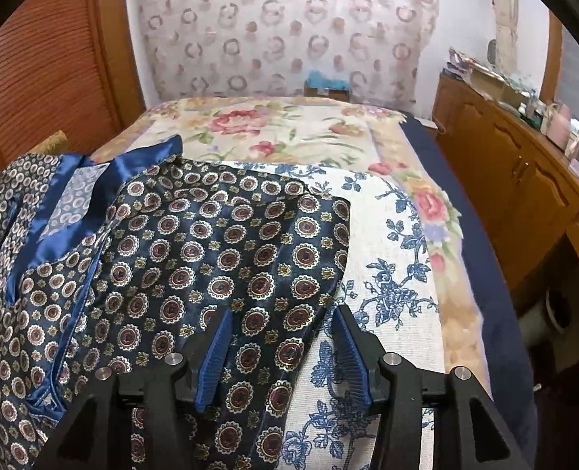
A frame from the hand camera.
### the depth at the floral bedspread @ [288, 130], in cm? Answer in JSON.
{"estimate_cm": 86.3}

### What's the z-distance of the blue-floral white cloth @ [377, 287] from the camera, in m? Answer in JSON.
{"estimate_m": 0.132}

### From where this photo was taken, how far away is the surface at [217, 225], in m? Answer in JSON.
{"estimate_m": 0.156}

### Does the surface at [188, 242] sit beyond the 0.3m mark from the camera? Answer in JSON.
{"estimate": false}

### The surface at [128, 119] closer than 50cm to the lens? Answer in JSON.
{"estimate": false}

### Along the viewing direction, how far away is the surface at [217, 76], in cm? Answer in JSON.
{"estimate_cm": 156.6}

